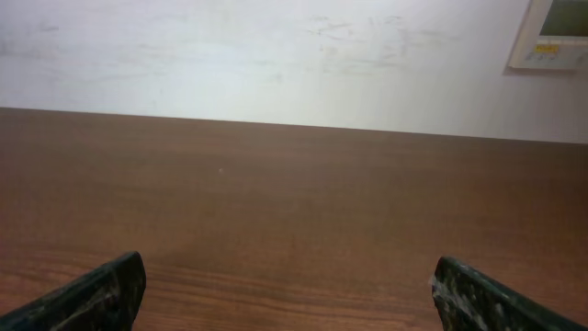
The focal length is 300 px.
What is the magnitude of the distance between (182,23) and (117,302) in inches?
22.75

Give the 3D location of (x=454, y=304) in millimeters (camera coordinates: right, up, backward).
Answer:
(47, -40, -85)

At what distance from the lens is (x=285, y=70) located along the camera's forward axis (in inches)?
22.61

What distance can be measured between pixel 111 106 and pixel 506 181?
768mm

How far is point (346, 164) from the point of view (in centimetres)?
49.5

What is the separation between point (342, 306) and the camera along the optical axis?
269 mm

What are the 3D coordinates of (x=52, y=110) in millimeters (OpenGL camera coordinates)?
(-535, 119, -662)

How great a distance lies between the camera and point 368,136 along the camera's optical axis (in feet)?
1.94

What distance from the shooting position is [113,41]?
0.58m

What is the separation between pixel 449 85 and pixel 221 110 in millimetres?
451

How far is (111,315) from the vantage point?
0.08 m

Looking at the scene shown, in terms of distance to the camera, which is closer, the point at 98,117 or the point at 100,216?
the point at 100,216

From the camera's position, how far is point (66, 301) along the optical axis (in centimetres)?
6.3

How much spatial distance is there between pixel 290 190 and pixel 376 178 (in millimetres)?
137

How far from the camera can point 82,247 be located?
12.61 inches

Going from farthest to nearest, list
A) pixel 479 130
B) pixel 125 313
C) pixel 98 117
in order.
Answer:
pixel 98 117
pixel 479 130
pixel 125 313

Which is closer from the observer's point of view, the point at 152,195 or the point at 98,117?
the point at 152,195
